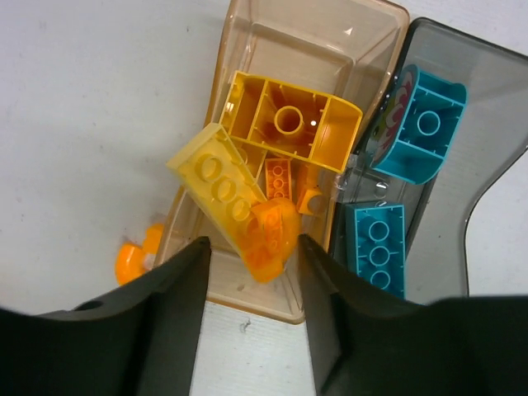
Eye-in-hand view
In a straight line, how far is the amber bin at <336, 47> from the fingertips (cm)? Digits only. 14.2
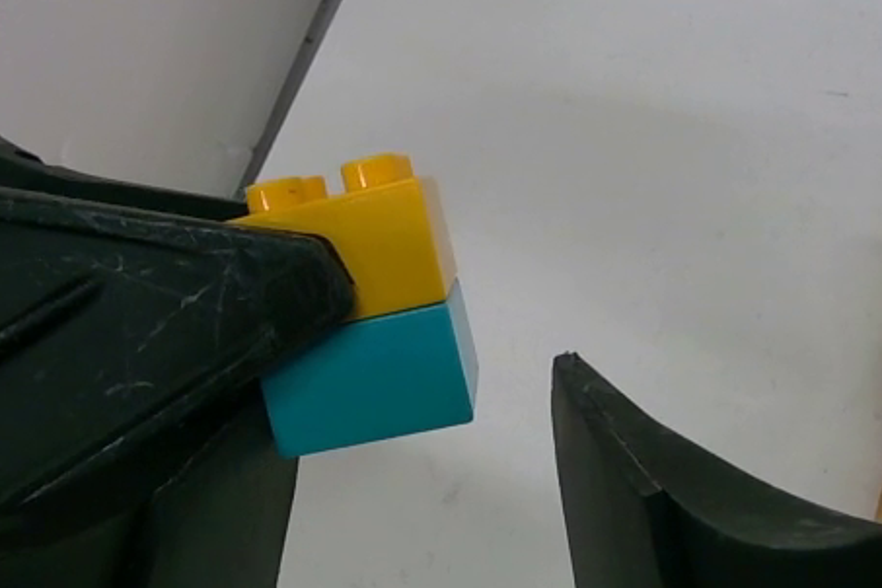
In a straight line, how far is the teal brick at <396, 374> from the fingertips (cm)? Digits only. 3.3
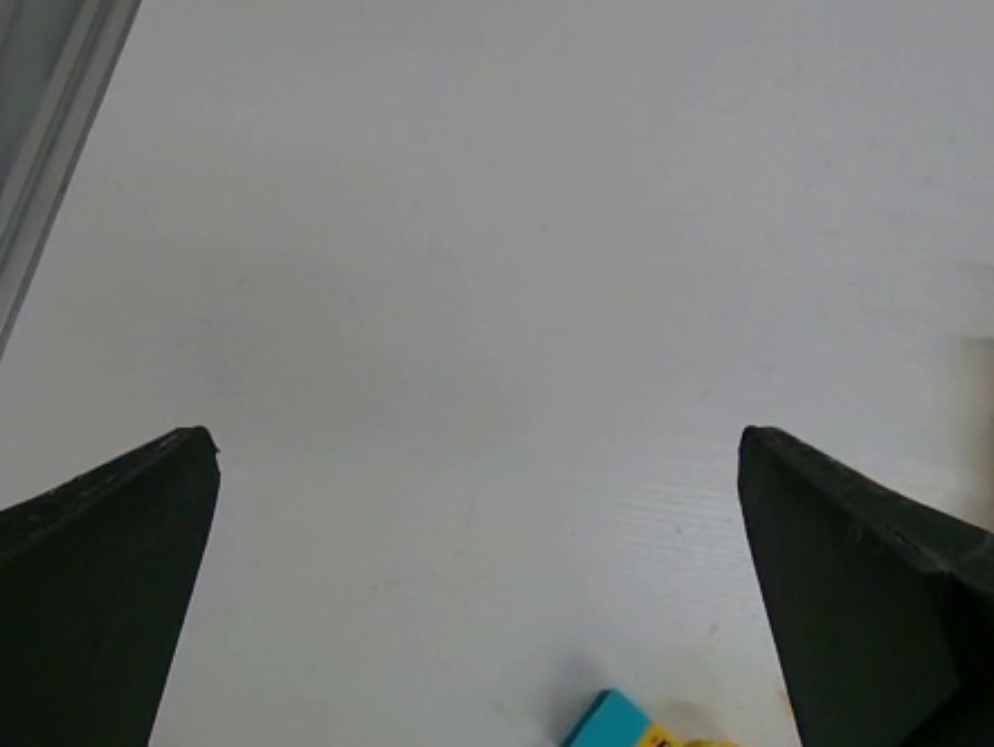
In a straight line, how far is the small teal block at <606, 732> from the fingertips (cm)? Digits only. 23.6
